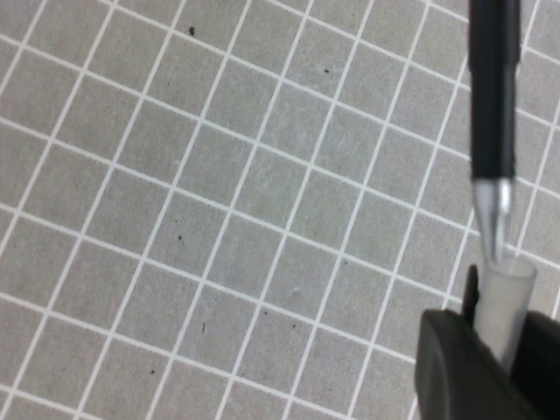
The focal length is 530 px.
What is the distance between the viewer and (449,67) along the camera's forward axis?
376 mm

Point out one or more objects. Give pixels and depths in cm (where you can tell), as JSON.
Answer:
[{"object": "cap", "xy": [507, 296], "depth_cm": 9.5}, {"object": "pen", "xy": [493, 95]}]

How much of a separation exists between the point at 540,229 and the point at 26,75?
350mm

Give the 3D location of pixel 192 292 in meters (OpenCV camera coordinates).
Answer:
(-0.051, 0.046, 0.321)

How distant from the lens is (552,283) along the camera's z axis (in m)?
0.363

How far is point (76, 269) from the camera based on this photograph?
0.311m

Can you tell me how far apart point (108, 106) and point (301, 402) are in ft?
0.712

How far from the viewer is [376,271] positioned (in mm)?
343

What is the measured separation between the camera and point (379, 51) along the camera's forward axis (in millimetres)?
369

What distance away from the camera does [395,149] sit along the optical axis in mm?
359

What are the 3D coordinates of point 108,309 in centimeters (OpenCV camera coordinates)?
(-9.9, 5.4, 31.1)

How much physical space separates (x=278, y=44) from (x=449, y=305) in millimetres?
207

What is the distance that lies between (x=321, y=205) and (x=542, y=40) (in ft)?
0.700

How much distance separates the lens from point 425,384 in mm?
105

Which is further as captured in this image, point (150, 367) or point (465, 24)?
point (465, 24)

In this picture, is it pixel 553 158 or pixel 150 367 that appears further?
pixel 553 158

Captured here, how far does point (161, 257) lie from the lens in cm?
32.1
